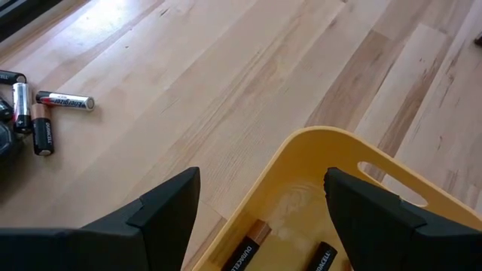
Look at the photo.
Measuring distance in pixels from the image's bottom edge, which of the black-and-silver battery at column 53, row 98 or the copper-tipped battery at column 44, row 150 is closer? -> the copper-tipped battery
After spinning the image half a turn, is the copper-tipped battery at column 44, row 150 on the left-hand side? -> no
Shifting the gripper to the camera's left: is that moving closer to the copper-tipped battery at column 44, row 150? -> yes
